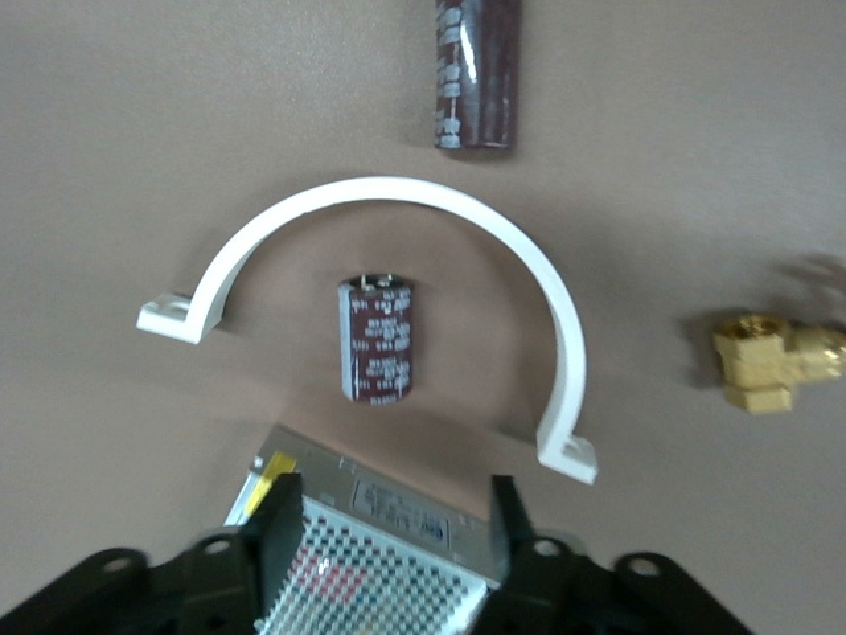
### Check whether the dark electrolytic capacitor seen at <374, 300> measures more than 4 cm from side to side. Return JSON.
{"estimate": false}

